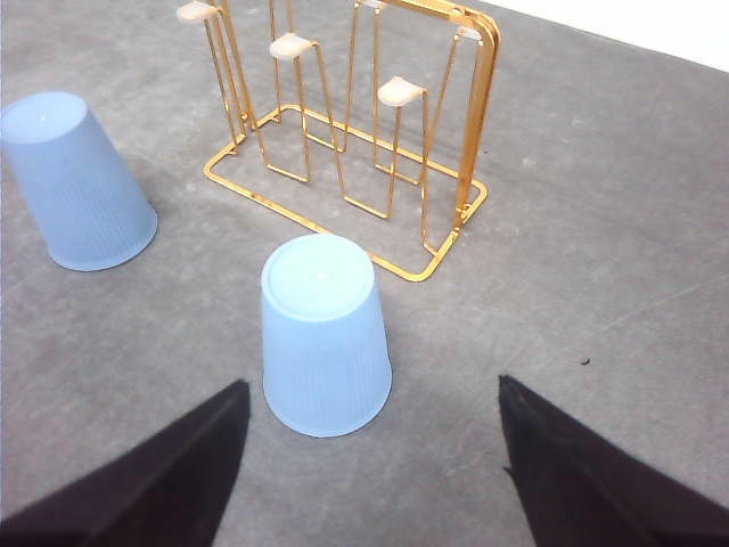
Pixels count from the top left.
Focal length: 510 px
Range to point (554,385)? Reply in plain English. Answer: 13.4 inches.
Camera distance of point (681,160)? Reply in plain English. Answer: It's about 19.2 inches away.
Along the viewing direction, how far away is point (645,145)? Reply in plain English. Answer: Depth: 19.7 inches.
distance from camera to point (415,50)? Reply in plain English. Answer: 23.7 inches.
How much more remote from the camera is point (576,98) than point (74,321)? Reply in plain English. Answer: I'd say 7.3 inches.
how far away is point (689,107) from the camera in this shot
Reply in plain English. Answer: The depth is 21.2 inches.
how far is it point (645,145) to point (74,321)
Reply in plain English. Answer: It comes to 20.2 inches.
